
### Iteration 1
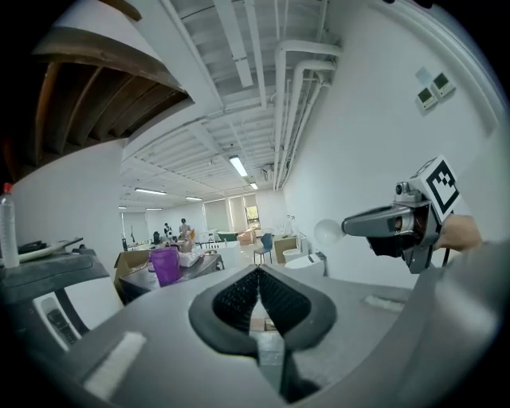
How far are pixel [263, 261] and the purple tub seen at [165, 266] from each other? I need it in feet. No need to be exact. 10
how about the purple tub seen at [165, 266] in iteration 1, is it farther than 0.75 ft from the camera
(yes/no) Yes.
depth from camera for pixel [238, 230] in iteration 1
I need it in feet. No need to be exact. 17

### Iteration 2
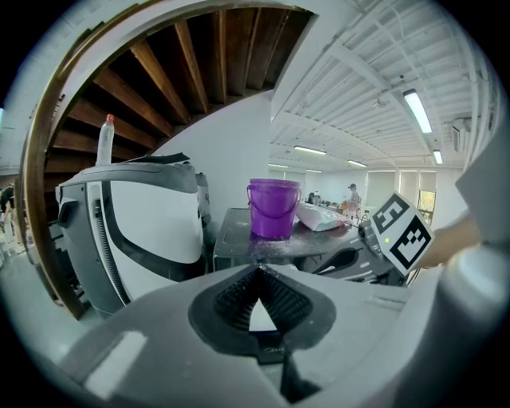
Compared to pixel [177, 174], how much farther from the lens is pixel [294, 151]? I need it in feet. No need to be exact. 11
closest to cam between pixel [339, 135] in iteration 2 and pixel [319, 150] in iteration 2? pixel [339, 135] in iteration 2
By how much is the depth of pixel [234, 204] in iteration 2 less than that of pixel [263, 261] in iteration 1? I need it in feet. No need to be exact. 5
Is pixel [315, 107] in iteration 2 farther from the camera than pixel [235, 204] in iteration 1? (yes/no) No.
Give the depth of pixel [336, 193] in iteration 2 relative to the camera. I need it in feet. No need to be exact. 13
